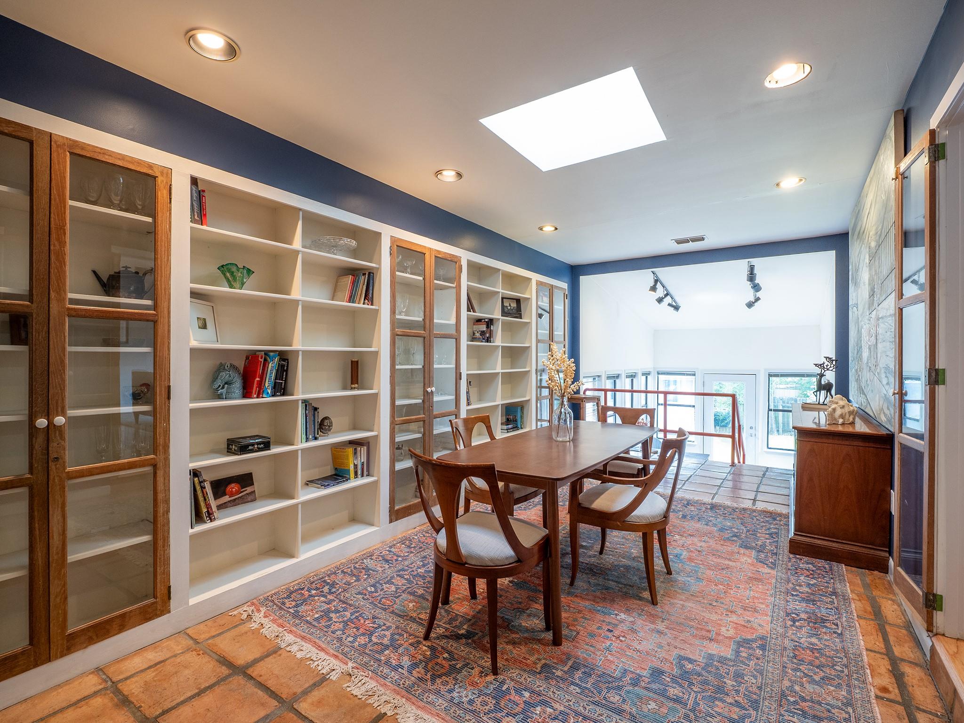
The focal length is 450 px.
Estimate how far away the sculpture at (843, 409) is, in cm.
305.0
